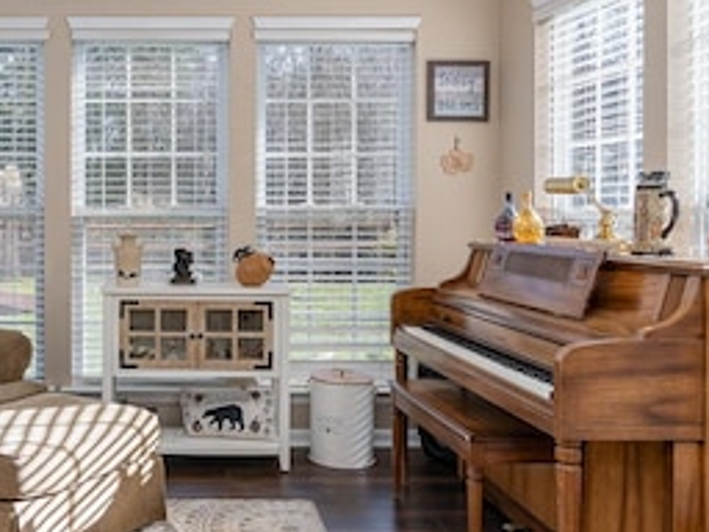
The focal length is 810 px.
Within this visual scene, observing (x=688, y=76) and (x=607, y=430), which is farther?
(x=688, y=76)

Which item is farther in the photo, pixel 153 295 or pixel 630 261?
pixel 153 295

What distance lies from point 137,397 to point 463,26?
2.56m

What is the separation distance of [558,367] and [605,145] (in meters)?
1.56

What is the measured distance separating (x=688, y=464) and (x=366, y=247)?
2.22 metres

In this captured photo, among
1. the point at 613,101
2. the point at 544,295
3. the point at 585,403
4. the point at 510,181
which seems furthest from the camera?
the point at 510,181

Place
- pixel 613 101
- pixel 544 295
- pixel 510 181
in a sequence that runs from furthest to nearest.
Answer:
pixel 510 181 → pixel 613 101 → pixel 544 295

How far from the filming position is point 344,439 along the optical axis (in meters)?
3.99

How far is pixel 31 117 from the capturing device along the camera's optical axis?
3.90m

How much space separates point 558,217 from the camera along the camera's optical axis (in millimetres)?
4032

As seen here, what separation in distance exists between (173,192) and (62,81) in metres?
0.81

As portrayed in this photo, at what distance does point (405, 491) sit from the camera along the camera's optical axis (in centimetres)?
374

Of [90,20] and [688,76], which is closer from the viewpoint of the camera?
[688,76]

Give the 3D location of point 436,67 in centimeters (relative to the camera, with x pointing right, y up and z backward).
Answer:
(39, 103, -434)

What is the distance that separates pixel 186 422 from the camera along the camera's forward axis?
3.89 meters

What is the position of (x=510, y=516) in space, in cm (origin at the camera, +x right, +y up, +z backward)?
(56, -97, -349)

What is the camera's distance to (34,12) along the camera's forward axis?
12.5 ft

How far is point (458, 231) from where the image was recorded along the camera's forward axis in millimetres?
4455

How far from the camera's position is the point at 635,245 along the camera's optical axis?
2857 millimetres

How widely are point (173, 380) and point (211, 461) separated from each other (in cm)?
43

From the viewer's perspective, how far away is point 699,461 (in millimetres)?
2445

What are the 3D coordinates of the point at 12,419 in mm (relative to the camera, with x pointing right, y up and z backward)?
(-1238, -565, -2782)

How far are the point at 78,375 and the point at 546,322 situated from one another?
93.4 inches
